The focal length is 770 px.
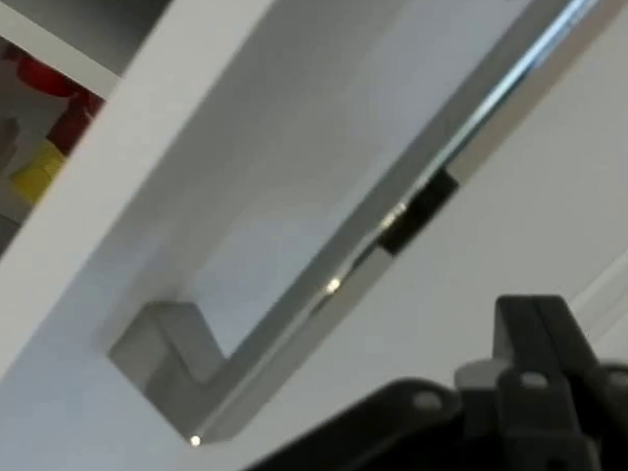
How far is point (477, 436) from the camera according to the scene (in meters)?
0.119

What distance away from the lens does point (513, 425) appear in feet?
0.344

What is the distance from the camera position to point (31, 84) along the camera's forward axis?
539 millimetres

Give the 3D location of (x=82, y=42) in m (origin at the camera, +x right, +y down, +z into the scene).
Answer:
(-0.115, -0.096, 0.401)

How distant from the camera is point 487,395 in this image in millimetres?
127

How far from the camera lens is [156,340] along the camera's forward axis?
0.527ft

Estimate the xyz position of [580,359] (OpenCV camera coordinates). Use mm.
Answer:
(47, 22, 132)

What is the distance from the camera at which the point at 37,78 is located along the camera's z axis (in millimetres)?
538

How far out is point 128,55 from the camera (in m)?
0.425

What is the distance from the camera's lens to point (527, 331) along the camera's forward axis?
5.66 inches

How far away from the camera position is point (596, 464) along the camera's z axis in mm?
94
